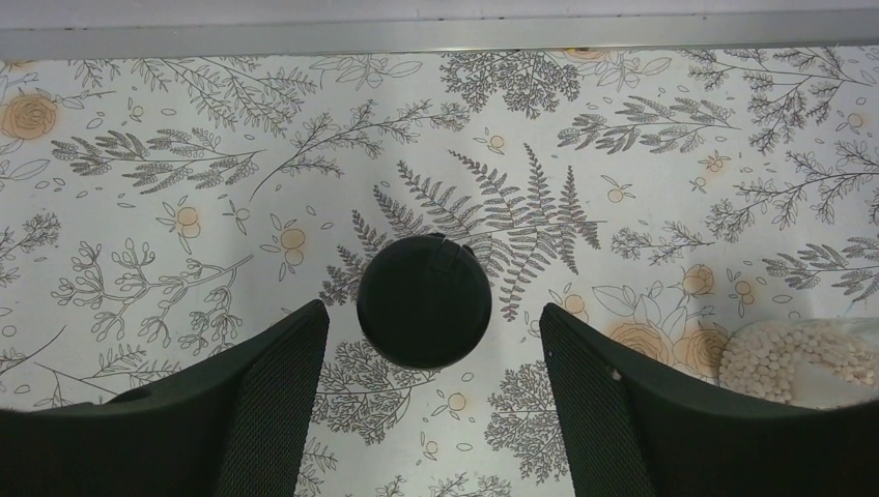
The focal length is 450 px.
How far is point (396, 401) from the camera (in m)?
0.229
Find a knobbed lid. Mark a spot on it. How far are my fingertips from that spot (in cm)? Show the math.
Where the fingertips would meet: pixel (435, 309), depth ≈ 14.9 cm
Knobbed lid: pixel (425, 290), depth ≈ 13.3 cm
Forward = object depth - fingertip depth = 13.3 - 14.9 = -1.6 cm
Right of the fingertips ≈ -0.3 cm
Down from the fingertips ≈ -0.8 cm
Straight-line distance = sqrt(forward^2 + right^2 + down^2) = sqrt((-1.6)^2 + (-0.3)^2 + (-0.8)^2) = 1.8 cm
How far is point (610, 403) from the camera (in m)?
0.090
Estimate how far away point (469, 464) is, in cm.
22.6
